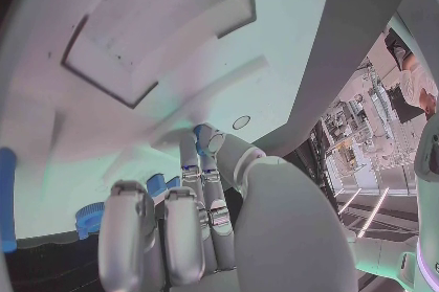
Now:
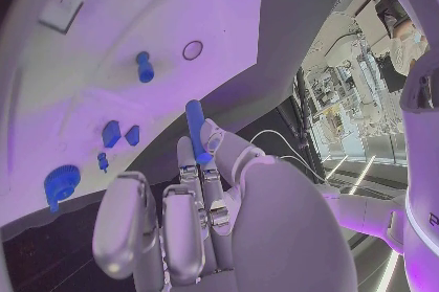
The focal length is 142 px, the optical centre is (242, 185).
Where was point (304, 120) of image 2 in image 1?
[321, 162]
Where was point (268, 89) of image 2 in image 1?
[291, 138]
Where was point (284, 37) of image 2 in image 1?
[313, 100]
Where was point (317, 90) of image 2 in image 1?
[330, 124]
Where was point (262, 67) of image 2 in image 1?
[290, 123]
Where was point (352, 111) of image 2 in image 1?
[365, 144]
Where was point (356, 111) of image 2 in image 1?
[369, 144]
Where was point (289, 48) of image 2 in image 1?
[315, 107]
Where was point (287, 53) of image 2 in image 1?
[312, 111]
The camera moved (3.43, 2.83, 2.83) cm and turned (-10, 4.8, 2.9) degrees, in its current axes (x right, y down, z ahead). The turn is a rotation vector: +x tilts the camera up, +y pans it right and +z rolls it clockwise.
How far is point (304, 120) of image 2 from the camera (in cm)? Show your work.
Match in image 1: (321, 162)
Lens distortion: too large to triangulate
Depth ≈ 59.7 cm
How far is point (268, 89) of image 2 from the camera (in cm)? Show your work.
Match in image 1: (291, 138)
Lens distortion: too large to triangulate
Depth ≈ 36.3 cm
